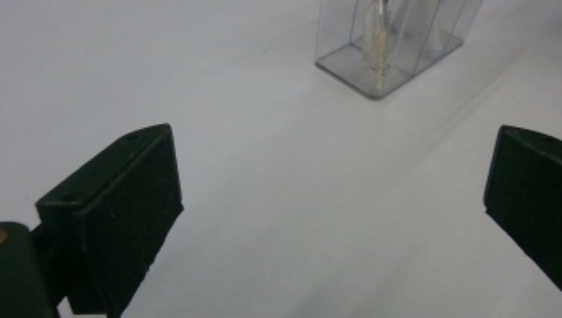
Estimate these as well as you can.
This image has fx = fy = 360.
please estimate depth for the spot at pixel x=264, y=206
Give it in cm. I'd say 18 cm.
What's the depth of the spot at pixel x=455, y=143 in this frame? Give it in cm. The spot at pixel x=455, y=143 sits about 21 cm away.
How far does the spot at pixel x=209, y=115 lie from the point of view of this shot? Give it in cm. Approximately 22 cm.
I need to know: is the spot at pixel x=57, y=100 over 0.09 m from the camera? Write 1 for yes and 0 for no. 1
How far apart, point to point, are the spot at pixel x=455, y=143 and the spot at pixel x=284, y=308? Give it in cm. 14 cm
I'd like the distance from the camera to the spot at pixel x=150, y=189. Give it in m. It's about 0.08 m away.
